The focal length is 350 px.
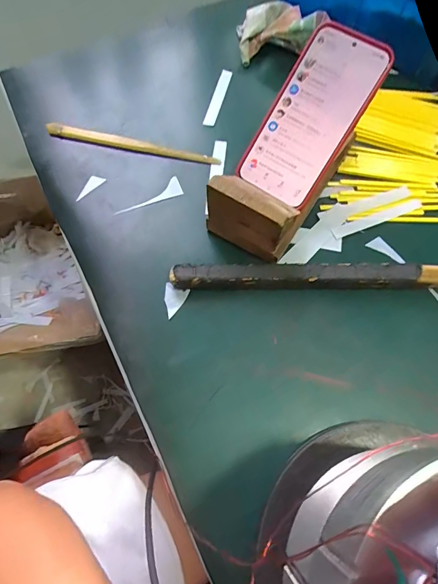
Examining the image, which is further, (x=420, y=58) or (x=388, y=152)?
(x=420, y=58)

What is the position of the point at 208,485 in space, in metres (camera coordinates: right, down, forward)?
(-0.008, 0.150, 0.273)

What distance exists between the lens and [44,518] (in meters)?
0.228

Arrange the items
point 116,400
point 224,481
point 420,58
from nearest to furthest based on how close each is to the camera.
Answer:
point 224,481 < point 420,58 < point 116,400

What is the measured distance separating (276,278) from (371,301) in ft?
0.313

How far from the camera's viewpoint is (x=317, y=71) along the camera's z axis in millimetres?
346

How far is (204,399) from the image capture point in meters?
0.301

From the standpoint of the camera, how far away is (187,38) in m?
0.744

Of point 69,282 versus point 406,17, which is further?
point 69,282

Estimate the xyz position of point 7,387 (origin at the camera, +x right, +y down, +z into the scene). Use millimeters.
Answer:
(-602, 272, 1001)

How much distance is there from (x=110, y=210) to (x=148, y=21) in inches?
16.07

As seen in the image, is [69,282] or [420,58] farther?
[69,282]

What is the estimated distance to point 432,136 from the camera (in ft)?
1.414

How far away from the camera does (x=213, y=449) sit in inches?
11.07

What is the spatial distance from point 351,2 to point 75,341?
0.706 meters

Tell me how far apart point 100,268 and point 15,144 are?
1.778ft

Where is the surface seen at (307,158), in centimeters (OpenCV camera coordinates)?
(8.8, -13.2, 35.0)

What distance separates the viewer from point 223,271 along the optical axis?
33.3 cm

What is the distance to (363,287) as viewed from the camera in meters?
0.338

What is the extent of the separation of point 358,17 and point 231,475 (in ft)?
1.972

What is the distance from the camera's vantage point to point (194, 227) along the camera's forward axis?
1.233ft

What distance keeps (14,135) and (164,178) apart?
0.467 m

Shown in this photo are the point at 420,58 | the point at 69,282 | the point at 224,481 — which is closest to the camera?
the point at 224,481
